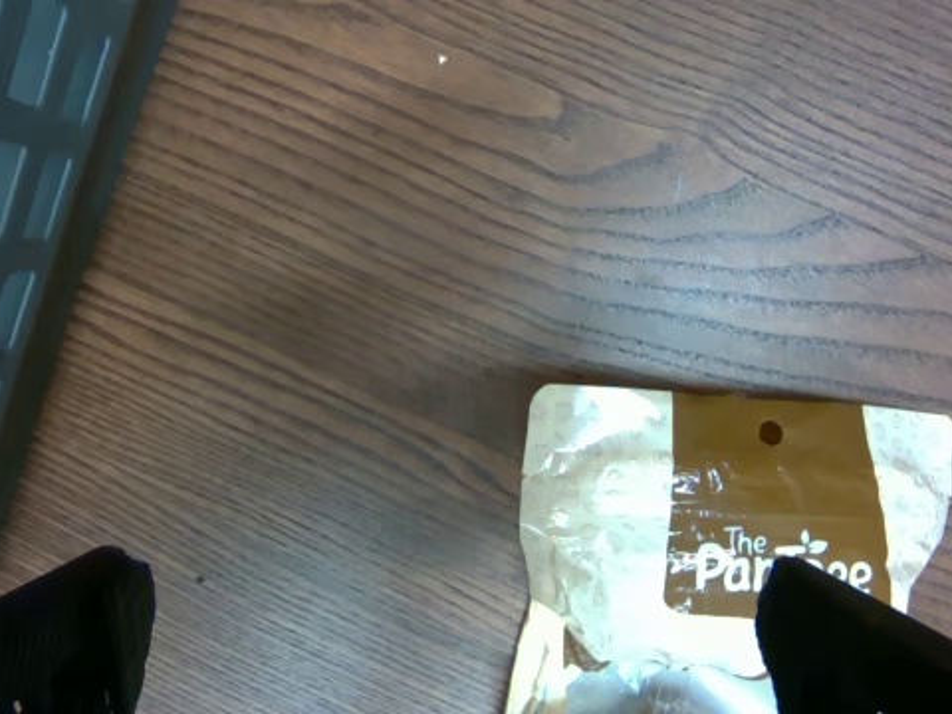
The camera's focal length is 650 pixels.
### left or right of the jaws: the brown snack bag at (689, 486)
right

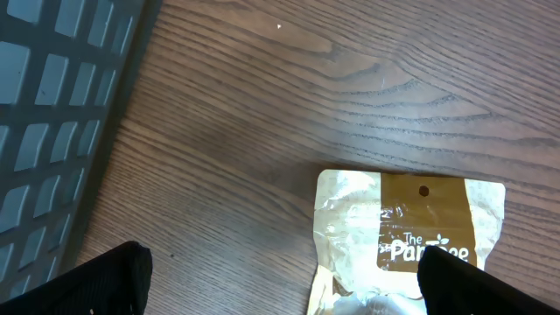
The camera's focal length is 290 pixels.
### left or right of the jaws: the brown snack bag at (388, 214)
right

